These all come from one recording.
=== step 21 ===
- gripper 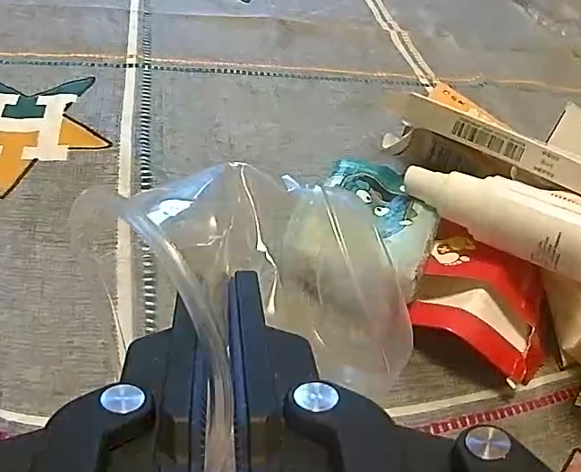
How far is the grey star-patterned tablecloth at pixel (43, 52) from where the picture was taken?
The depth is 31.6cm.
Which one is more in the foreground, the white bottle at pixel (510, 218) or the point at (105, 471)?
The point at (105, 471), it seems.
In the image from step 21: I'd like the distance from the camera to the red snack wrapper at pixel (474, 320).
It's about 21.5cm away.
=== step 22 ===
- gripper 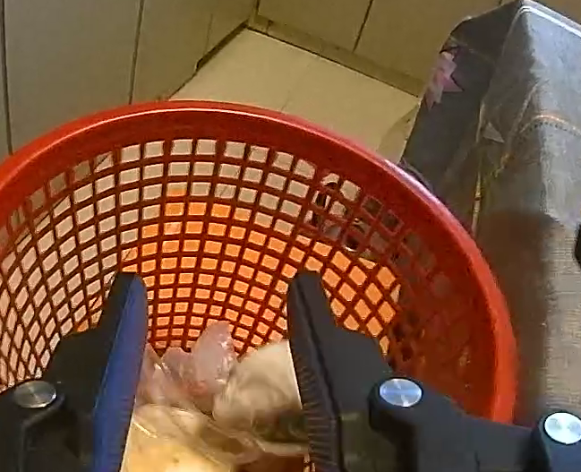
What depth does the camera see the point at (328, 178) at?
Roughly 26.3cm.
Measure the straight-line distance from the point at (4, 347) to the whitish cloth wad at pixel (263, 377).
About 11.8cm apart.
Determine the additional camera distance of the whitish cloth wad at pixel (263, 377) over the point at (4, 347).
Estimated 6.4cm.
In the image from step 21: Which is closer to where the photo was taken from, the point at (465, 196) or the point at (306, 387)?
Should be the point at (306, 387).
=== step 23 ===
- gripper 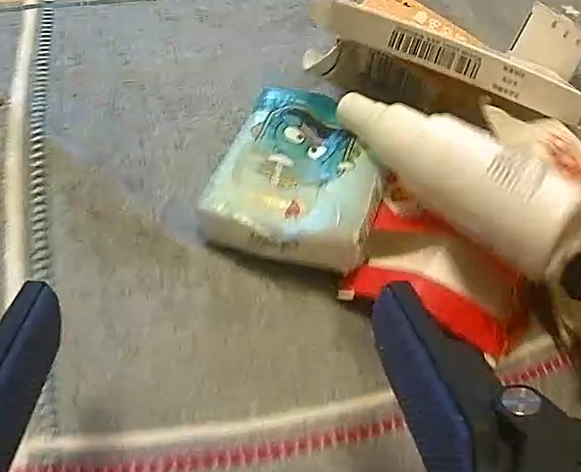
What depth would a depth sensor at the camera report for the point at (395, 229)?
Maybe 18.8cm.
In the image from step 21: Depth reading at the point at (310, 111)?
Roughly 32.8cm.
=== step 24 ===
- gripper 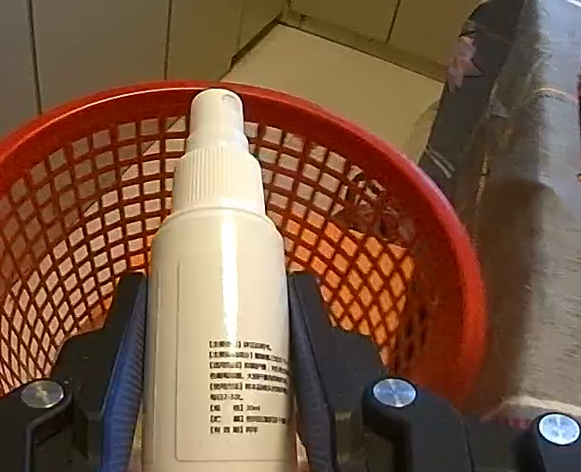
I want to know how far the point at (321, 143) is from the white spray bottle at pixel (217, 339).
I get 18.0cm.
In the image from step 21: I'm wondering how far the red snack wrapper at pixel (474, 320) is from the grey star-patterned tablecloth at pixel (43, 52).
Roughly 29.7cm in a straight line.
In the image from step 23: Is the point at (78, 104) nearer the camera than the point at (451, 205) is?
no
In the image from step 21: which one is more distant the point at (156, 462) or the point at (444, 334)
I think the point at (444, 334).
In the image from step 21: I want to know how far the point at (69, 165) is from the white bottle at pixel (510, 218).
Around 20.6cm, point to point.
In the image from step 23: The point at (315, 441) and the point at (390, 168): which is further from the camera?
Looks like the point at (390, 168).
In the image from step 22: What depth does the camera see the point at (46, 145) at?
That's 20.2cm.
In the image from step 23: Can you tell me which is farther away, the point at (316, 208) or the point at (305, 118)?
The point at (305, 118) is the farther one.
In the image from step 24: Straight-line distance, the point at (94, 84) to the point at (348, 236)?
About 76.9cm apart.
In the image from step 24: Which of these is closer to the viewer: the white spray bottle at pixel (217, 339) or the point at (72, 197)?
The white spray bottle at pixel (217, 339) is closer to the camera.
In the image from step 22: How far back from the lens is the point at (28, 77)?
The point at (28, 77) sits about 74.2cm away.
